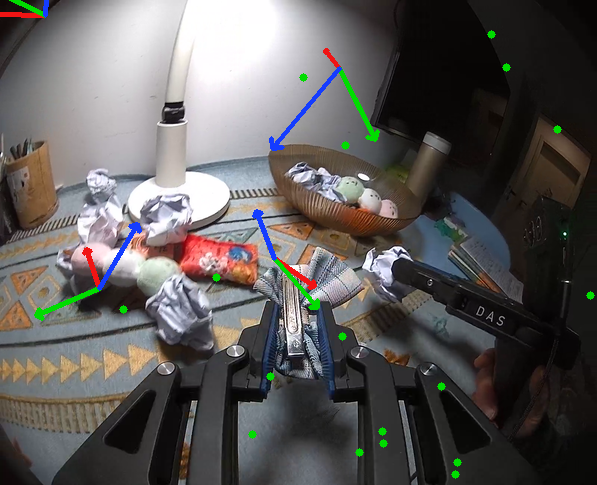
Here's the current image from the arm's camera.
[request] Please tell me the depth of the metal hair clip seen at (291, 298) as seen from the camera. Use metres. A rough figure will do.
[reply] Roughly 0.12 meters.
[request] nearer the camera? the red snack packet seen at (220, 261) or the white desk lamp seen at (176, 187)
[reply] The red snack packet.
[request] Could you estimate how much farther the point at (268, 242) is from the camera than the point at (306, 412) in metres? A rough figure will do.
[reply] Roughly 0.15 meters.
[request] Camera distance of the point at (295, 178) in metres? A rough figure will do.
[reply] Roughly 0.30 meters.
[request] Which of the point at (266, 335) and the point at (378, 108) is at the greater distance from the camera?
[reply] The point at (378, 108).
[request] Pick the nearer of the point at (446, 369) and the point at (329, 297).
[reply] The point at (329, 297).
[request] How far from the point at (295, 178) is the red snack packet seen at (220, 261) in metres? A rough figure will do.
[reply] Roughly 0.15 meters.
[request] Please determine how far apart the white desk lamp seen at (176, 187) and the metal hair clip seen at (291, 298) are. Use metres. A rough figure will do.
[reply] Roughly 0.29 meters.
